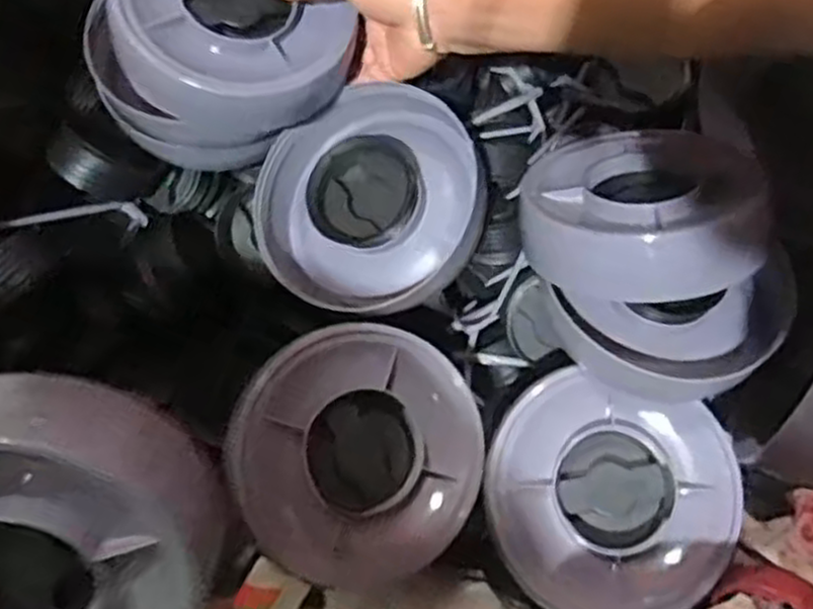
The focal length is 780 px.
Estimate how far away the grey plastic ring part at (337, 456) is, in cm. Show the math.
Edge pixels: (352, 322), (352, 589)
True span ≈ 16.8 cm
Span in the image = 589 - 322 = 267 px
Distance from the camera = focal length · true span / span in the image = 780 · 16.8 / 267 = 49.1 cm
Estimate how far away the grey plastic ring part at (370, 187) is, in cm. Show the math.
Edge pixels: (251, 205), (487, 205)
True span ≈ 16.2 cm
Span in the image = 487 - 251 = 236 px
Distance from the camera = focal length · true span / span in the image = 780 · 16.2 / 236 = 53.5 cm
